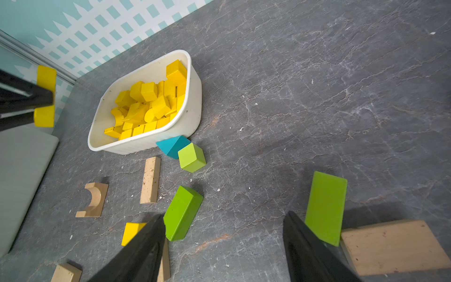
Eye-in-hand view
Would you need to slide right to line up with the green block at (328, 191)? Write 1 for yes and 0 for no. 1
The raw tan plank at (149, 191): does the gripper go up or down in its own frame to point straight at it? Move the gripper down.
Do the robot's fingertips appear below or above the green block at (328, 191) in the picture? In the picture, the robot's fingertips are below the green block at (328, 191).
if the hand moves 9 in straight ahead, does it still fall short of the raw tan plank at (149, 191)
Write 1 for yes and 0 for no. 0
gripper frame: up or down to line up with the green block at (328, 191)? In gripper coordinates, pointing straight at the green block at (328, 191) requires the gripper to move down.
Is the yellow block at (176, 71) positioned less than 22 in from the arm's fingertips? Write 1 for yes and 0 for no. 1
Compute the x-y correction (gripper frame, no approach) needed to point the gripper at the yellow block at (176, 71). It's 3.5 in to the left and 2.3 in up.
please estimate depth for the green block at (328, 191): Close to 6.2 in.
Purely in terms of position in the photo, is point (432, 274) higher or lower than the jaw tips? Point (432, 274) is lower in the photo.
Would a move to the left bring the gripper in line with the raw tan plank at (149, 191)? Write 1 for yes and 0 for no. 1
